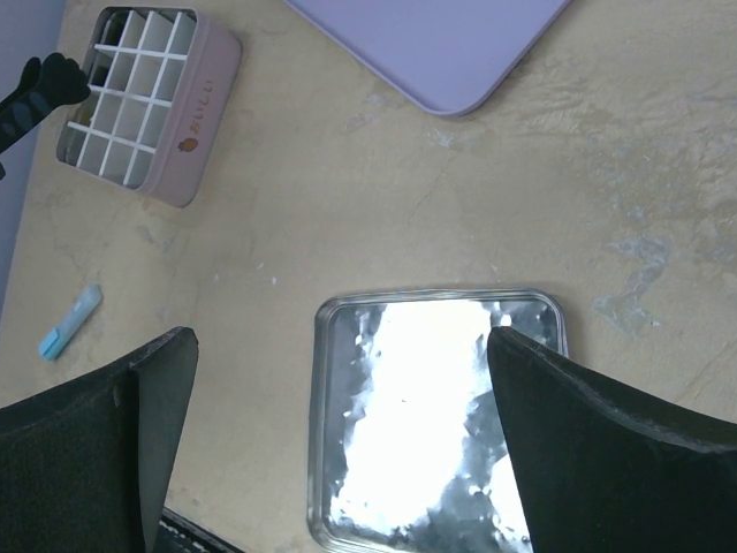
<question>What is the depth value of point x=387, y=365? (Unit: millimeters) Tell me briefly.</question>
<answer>The z-distance from the camera to point x=387, y=365 is 367 mm.</answer>
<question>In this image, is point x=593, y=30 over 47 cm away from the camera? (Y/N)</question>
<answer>N.</answer>
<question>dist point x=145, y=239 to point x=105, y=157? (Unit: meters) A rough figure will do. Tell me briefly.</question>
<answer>Point x=145, y=239 and point x=105, y=157 are 0.09 m apart.</answer>
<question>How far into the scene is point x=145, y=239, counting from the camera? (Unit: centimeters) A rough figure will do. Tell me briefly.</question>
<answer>Relative to the camera, point x=145, y=239 sits at a depth of 54 cm.</answer>
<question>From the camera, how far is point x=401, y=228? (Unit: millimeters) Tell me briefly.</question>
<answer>From where the picture was taken, point x=401, y=228 is about 384 mm away.</answer>
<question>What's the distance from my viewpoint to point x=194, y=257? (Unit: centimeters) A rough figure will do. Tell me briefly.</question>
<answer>Point x=194, y=257 is at a depth of 49 cm.</answer>
